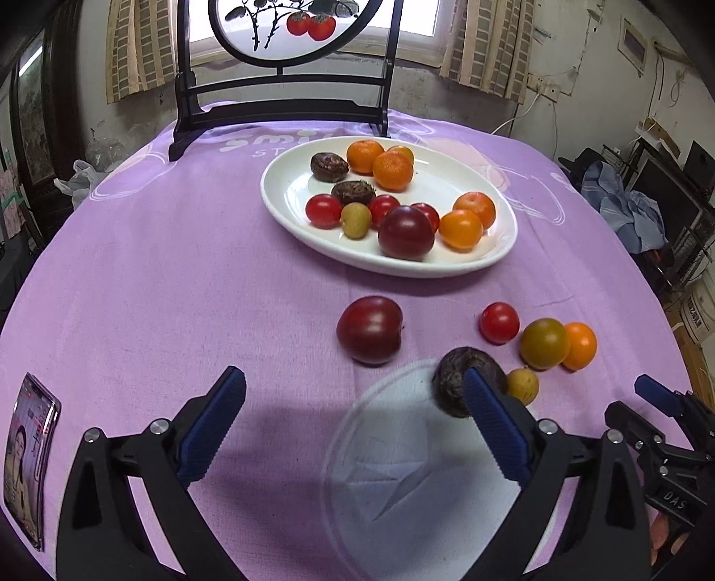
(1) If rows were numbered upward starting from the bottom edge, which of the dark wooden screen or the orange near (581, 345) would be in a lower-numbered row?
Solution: the orange
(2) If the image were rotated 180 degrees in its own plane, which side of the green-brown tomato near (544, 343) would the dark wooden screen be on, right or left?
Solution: right
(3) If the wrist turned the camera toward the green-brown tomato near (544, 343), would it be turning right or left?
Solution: right
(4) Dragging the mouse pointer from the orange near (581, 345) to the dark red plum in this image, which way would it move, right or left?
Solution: left
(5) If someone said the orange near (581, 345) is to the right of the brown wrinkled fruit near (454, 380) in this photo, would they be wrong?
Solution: no
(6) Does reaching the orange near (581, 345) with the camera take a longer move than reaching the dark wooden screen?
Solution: no
